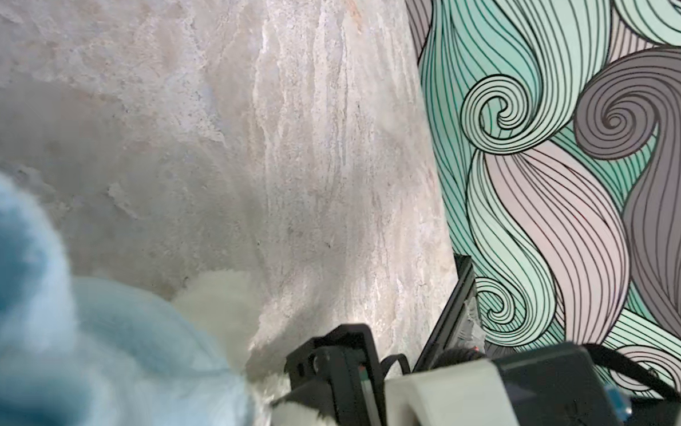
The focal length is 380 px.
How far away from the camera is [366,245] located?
0.42 meters

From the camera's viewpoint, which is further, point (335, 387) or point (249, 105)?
point (249, 105)

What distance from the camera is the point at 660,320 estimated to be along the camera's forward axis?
610mm

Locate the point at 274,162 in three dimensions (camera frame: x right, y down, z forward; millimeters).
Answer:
(-54, -37, 309)

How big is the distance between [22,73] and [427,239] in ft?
1.57

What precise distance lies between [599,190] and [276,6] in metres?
0.52

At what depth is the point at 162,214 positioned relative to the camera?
22.7 centimetres

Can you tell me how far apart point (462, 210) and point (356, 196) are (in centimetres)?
35.2

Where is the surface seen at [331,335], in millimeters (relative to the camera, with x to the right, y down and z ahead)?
(-5, 53, 174)

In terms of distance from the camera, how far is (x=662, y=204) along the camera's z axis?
0.56m

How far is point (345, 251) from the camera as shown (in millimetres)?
385

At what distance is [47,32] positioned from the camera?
18.6cm

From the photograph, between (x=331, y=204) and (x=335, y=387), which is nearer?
(x=335, y=387)

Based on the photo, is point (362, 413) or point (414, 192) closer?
point (362, 413)

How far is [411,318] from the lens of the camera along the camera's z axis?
0.50 meters

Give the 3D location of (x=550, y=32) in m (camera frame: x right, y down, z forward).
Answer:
(0.282, -0.225, 0.545)

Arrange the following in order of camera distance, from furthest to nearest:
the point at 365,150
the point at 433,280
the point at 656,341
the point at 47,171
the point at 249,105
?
the point at 656,341, the point at 433,280, the point at 365,150, the point at 249,105, the point at 47,171

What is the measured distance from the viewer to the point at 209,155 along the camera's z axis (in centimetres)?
25.9

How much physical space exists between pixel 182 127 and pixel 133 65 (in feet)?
0.13

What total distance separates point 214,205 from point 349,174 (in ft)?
0.56

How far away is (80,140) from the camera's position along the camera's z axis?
194mm

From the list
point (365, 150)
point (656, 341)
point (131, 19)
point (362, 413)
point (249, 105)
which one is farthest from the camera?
point (656, 341)

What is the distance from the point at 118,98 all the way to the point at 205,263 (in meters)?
0.10
